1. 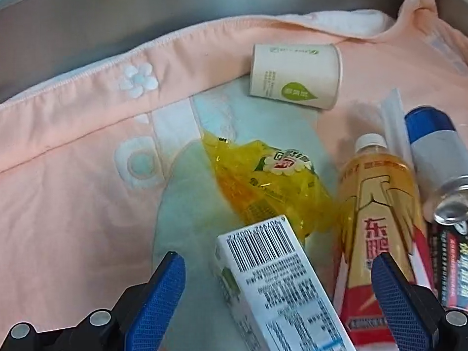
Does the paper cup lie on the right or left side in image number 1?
right
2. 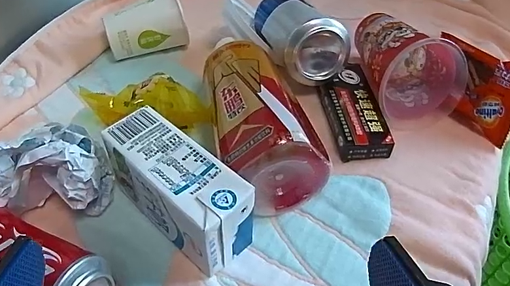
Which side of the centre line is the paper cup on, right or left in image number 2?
left
